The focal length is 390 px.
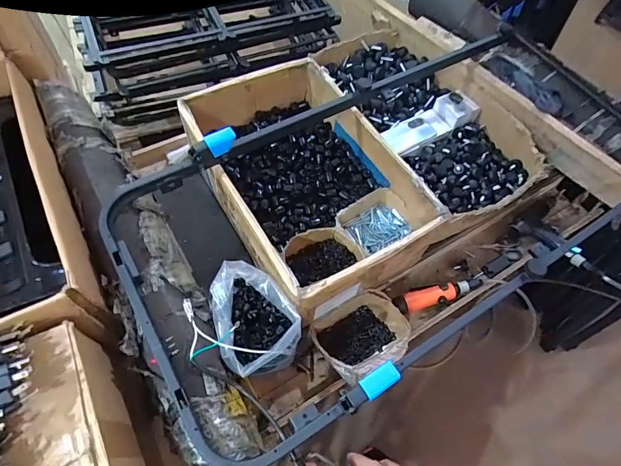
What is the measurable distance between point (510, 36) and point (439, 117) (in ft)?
0.806

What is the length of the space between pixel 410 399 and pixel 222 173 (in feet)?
3.379

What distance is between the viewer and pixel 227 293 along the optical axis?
663mm

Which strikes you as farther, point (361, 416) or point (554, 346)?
point (554, 346)

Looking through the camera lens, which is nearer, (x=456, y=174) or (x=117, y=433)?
(x=117, y=433)

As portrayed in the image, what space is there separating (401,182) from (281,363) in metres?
0.438

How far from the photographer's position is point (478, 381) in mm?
1364

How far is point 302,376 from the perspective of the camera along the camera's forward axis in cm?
78.6

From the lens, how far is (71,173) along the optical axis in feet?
2.372

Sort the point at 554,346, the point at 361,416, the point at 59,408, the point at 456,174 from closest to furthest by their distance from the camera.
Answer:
1. the point at 59,408
2. the point at 456,174
3. the point at 361,416
4. the point at 554,346

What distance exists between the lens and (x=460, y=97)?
997 millimetres

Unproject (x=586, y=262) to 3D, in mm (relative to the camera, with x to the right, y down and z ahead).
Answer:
(592, 63, 845)

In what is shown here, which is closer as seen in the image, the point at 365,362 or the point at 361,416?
the point at 365,362

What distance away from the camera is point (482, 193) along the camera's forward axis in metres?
0.901

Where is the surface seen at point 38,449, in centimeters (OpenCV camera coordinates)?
(-32.6, 25.9, 47.2)

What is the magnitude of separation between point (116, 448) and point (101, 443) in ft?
0.098

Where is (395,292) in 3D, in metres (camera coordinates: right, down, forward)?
(0.202, 0.141, 0.934)

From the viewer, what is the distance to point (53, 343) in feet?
1.705

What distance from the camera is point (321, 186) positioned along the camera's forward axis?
0.931 metres

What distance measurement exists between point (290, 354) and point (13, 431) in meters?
0.378

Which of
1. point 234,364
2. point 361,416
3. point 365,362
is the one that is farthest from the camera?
point 361,416

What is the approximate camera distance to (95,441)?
0.469m

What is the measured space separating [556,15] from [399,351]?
1.311 meters
